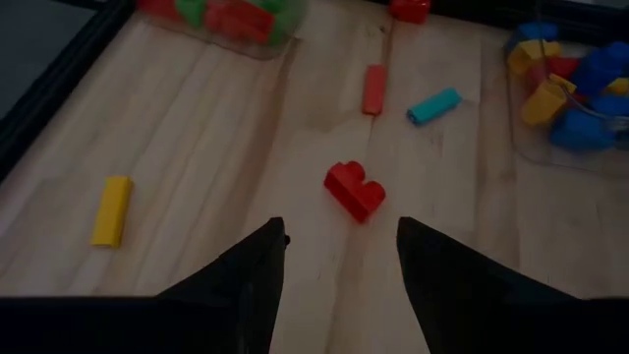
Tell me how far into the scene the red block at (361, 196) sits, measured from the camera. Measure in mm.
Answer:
328
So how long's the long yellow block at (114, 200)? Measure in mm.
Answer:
75
